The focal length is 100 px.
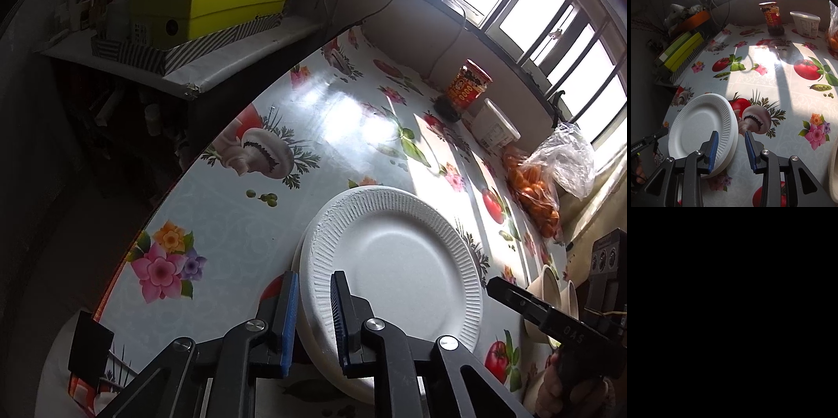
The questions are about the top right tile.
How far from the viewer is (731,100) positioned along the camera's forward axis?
0.665 ft

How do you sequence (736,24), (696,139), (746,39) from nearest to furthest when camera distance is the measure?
(696,139) → (746,39) → (736,24)

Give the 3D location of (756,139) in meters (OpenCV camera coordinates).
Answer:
(0.035, 0.057, 0.144)

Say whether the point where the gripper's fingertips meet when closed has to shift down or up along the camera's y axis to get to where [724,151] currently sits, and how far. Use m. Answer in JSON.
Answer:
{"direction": "down", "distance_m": 0.024}

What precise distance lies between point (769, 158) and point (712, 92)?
0.677 ft

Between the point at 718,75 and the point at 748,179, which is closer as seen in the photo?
the point at 748,179

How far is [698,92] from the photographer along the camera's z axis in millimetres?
269

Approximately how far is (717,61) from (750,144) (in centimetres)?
30.0

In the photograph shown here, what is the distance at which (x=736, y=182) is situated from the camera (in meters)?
0.118

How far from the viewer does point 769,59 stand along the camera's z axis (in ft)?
0.720

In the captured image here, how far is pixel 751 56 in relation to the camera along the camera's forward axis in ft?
0.834

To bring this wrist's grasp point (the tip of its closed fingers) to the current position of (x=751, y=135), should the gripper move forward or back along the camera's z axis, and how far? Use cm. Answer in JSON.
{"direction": "back", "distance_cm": 2.5}

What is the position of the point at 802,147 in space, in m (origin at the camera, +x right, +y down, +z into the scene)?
(0.100, 0.062, 0.107)

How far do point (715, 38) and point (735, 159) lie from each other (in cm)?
46.2

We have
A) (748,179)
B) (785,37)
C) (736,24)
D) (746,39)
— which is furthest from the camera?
(736,24)

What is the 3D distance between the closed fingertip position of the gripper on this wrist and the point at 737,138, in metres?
0.025

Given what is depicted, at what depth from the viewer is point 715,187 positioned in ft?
0.401

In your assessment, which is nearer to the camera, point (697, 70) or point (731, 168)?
point (731, 168)

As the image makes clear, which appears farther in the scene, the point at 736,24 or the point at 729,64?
the point at 736,24

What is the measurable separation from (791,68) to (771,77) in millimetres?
57

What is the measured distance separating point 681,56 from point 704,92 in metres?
0.313

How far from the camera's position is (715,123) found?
0.175 m

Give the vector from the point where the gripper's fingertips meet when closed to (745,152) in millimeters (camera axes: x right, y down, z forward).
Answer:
(21, 35, 13)

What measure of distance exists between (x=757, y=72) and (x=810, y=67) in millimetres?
132

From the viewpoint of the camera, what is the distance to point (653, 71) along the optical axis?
0.694 meters

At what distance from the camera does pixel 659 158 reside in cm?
21.2

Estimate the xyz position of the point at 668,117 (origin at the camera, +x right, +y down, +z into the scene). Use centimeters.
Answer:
(-22.5, 4.6, 27.8)
